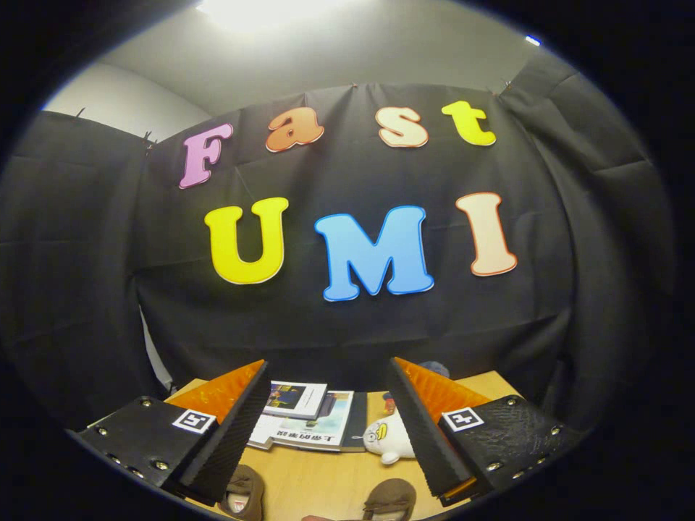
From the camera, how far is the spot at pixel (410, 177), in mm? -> Depth: 733 mm.
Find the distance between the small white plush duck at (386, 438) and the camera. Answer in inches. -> I'd say 13.0 in.
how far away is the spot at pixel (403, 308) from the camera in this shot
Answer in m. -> The depth is 0.693 m.
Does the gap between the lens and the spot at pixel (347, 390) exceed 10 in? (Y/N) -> Y
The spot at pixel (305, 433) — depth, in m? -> It's about 0.377 m away.
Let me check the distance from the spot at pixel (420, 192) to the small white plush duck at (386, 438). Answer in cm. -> Somewhere around 77.1 cm.
